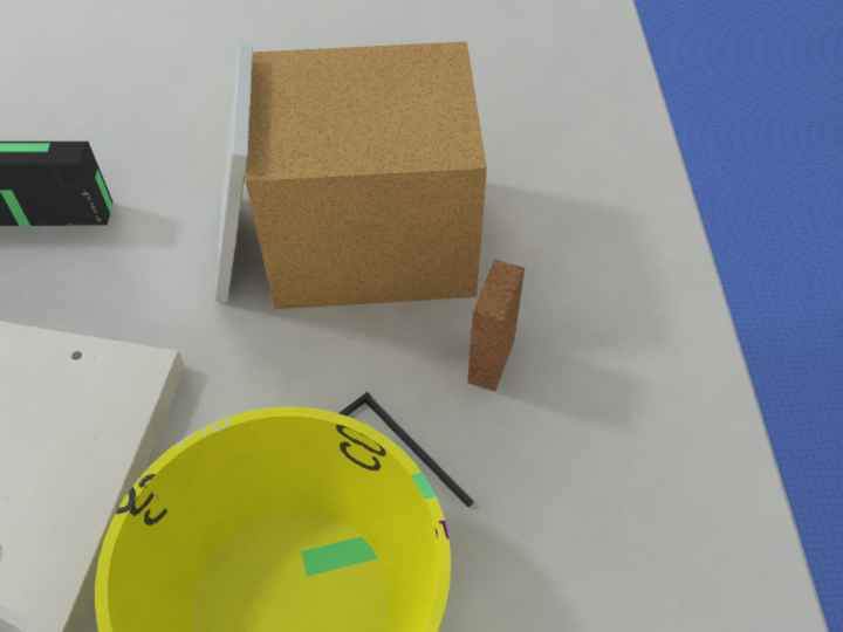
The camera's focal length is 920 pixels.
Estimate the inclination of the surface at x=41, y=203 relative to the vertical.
about 0 deg
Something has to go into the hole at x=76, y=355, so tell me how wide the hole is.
about 0.5 cm
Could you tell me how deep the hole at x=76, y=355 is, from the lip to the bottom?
about 0.4 cm
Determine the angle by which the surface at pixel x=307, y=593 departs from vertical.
about 90 deg
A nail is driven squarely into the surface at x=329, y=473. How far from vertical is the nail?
about 64 deg
